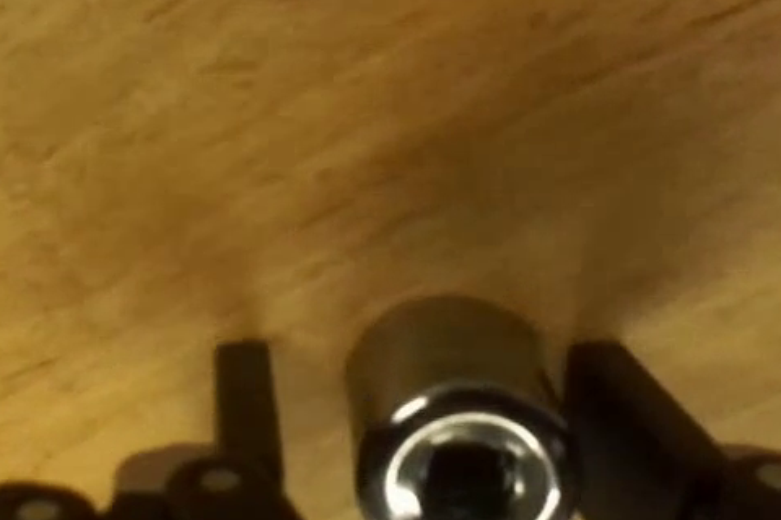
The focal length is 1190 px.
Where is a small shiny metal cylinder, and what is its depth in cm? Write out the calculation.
Pixel: (466, 489)
Opposite edges: (357, 454), (556, 415)
Size in pixels = sqrt((556 - 357)**2 + (454 - 415)**2) = 203 px
Physical size ~ 2.5 cm
Distance = focal length * physical size / size in pixels = 1190 * 2.5 / 203 = 14.7 cm
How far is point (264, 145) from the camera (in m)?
0.156
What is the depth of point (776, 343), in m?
0.161
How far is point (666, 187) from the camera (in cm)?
15.4
